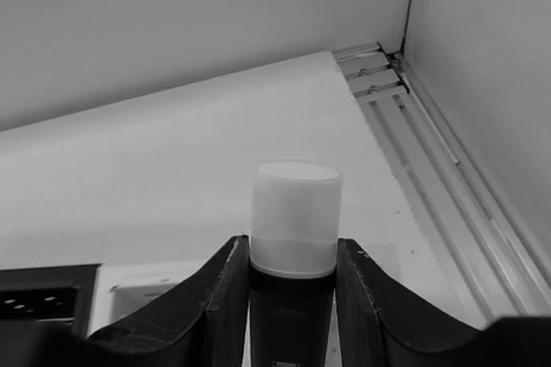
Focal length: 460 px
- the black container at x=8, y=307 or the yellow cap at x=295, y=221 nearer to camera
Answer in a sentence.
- Pretty sure it's the yellow cap.
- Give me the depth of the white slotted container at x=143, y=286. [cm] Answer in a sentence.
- It's roughly 28.1cm from the lens.
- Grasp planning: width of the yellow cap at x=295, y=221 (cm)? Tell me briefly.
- 2.5cm, roughly.
